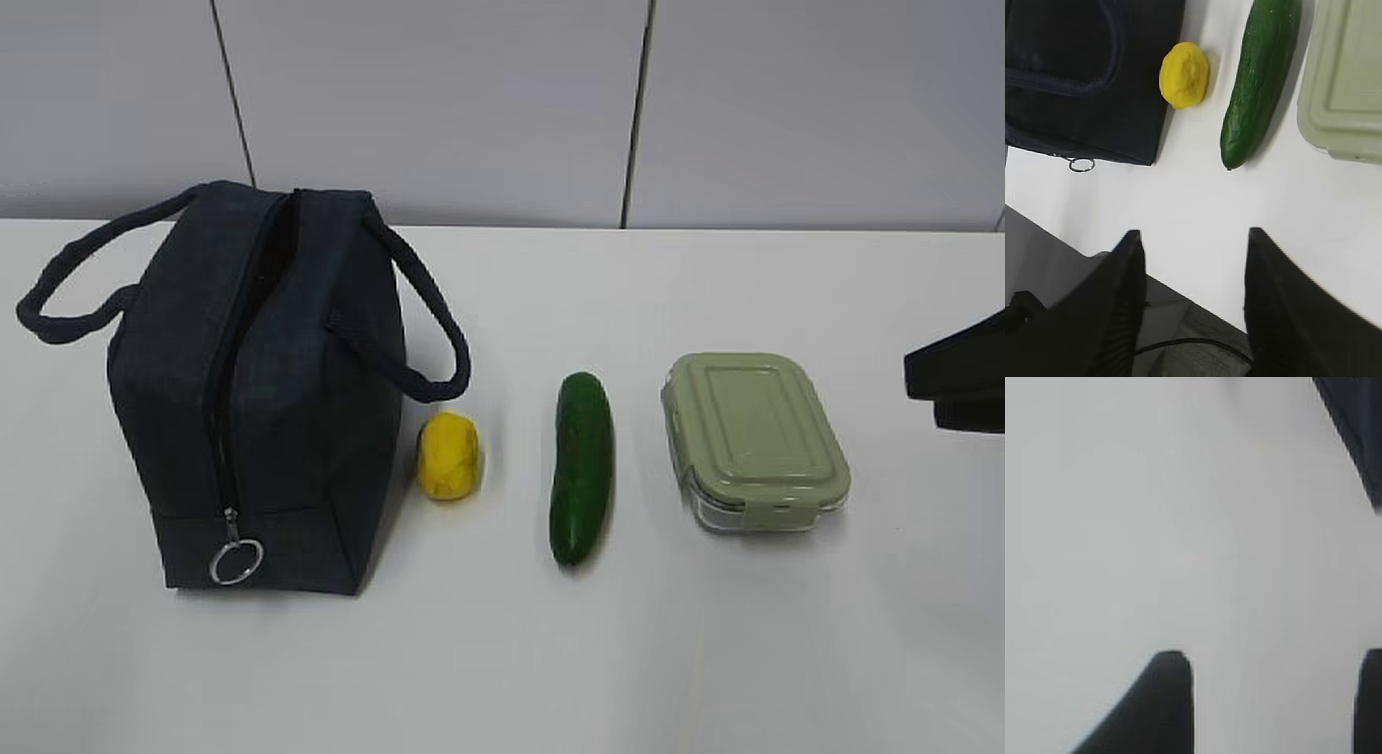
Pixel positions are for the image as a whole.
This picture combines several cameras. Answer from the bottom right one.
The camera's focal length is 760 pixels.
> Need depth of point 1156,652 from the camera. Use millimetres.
394 millimetres
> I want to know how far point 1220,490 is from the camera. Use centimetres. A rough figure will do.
44 centimetres
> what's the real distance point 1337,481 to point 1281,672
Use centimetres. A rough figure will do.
12 centimetres
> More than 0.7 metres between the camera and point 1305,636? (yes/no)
no
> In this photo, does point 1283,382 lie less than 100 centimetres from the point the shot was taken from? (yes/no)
yes
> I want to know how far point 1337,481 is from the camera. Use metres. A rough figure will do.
0.43 metres
